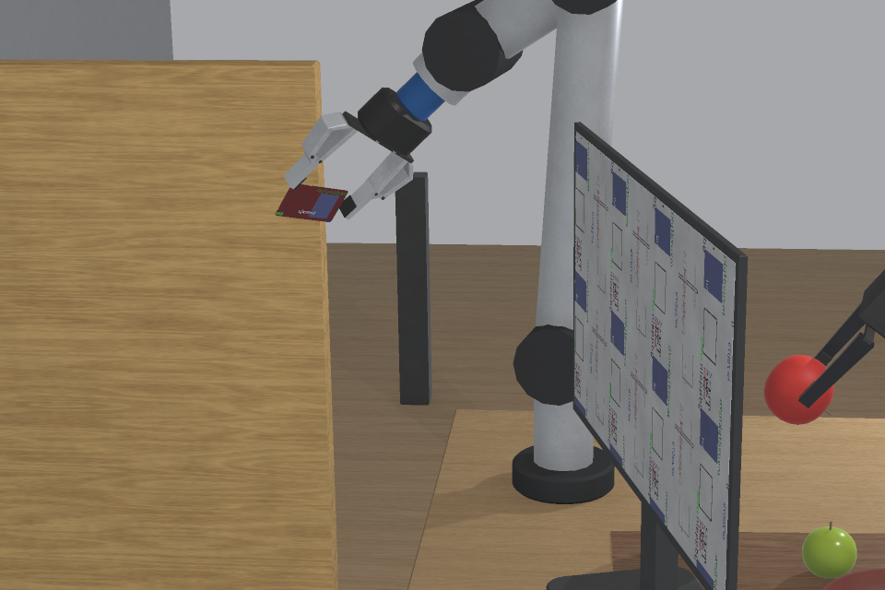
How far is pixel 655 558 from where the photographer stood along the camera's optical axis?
2046 mm

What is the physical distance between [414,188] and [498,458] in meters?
2.603

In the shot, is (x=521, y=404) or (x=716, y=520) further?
(x=521, y=404)

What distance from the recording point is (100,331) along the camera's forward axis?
2.992 m

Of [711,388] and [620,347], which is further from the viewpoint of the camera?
[620,347]

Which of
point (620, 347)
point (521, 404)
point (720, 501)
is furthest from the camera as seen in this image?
point (521, 404)

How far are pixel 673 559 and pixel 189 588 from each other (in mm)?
1258

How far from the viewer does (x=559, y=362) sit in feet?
7.737

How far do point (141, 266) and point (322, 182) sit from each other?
30.8cm

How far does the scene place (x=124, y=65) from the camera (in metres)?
2.864

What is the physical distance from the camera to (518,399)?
5.318m

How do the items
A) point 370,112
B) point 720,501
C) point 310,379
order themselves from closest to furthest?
point 720,501 < point 370,112 < point 310,379

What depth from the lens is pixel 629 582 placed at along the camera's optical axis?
2168 millimetres

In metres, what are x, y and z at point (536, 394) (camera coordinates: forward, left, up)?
(2.381, -0.115, -0.122)

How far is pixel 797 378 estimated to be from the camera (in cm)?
227.7

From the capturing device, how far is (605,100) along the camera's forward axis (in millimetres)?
2279

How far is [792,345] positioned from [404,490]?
1.542m

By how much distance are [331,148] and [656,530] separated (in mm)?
664

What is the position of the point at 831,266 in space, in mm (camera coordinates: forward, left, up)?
(6484, -1303, 94)

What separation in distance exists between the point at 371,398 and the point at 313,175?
2504 millimetres

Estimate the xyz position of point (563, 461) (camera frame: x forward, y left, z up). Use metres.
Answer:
(2.414, -0.151, -0.208)

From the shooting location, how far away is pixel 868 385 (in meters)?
5.379
